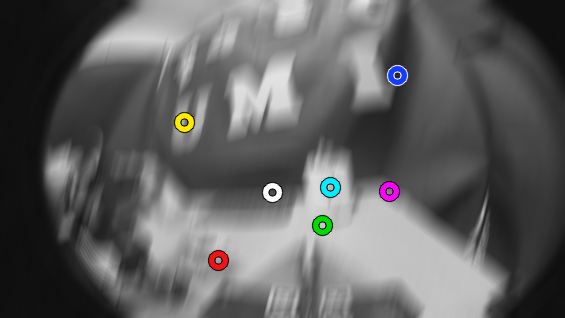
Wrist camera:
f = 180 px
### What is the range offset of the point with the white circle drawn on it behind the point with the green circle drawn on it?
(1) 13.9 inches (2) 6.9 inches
1

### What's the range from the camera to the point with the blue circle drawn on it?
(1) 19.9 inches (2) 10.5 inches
1

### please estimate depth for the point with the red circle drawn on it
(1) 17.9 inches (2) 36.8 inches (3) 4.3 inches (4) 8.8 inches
4

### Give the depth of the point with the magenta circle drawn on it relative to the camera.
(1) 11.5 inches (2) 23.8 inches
2

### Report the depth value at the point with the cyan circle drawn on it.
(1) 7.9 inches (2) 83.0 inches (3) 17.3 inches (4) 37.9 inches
3

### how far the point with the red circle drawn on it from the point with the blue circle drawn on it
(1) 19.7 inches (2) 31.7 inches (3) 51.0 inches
2

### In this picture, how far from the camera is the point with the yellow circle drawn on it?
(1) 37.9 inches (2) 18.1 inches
1

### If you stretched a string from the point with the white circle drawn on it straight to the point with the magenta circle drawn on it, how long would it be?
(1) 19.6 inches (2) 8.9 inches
1

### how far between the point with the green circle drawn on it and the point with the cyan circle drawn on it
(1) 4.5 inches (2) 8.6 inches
1

